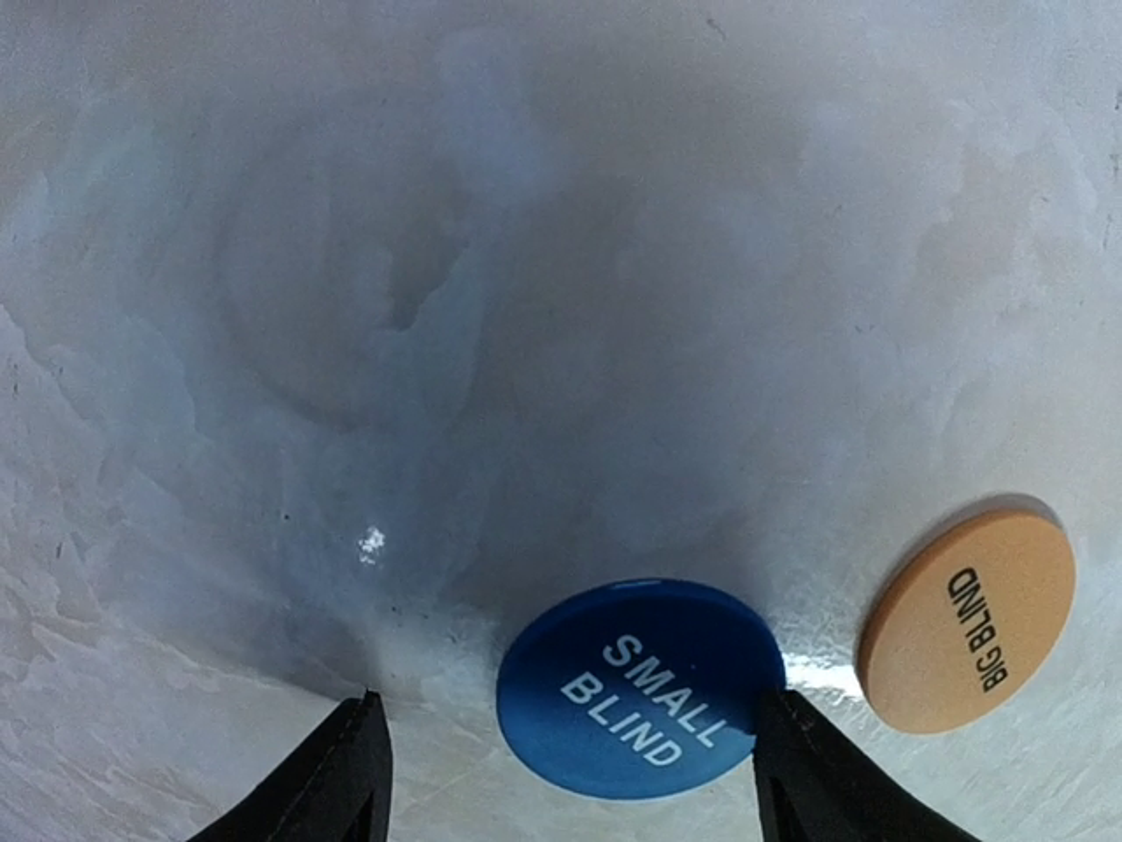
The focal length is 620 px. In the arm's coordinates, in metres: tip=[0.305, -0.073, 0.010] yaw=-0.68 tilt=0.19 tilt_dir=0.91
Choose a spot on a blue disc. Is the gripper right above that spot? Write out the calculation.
Blue disc: pixel (633, 685)
Spot straight below the gripper: (570, 728)
Offset right in the image ≈ 0.009 m
Offset up in the image ≈ 0.009 m
Image right, in the arm's axes = (cos(yaw), sin(yaw)) = (cos(-0.68), sin(-0.68)) = (0.778, -0.629)
Image up, in the arm's axes = (-sin(yaw), cos(yaw)) = (0.629, 0.778)
Move = offset right * image right + offset up * image up = 0.009 * (0.778, -0.629) + 0.009 * (0.629, 0.778) = (0.013, 0.001) m
New position = tip + move = (0.305, -0.073) + (0.013, 0.001) = (0.318, -0.072) m
Distance to move = sqrt(0.013^2 + 0.001^2) = 0.013 m
Lined up (within 0.02 m)? 0.013 < 0.02, so yes
